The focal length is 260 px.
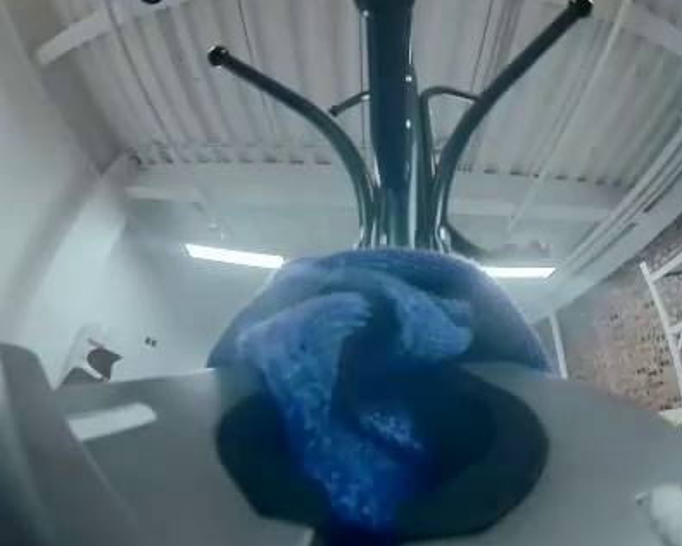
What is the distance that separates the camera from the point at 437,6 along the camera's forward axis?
0.90 m

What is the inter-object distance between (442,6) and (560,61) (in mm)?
883

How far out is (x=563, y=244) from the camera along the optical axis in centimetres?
255.4

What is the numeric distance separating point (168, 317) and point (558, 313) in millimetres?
5749

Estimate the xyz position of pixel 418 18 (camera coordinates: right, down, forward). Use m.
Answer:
(0.387, -1.431, 0.989)

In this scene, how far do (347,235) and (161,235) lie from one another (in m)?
2.63

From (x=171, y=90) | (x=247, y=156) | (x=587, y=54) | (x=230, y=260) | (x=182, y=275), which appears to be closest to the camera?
(x=587, y=54)

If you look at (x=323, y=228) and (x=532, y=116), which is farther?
(x=323, y=228)

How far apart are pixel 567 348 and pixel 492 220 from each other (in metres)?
2.32

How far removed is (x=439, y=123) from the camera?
1.62 metres

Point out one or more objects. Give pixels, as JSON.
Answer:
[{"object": "cloth", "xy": [361, 370]}, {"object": "pole", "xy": [387, 121]}]

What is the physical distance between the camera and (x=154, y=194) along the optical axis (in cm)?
254.2

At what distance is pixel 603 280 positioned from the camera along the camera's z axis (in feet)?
7.23

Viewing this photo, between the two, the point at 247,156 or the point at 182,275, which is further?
the point at 182,275

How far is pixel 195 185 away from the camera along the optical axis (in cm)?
238.4

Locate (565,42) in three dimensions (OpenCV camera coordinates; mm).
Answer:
(1343, -1359, 809)

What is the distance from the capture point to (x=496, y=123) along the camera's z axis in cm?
149.7

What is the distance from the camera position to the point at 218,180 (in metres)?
2.37
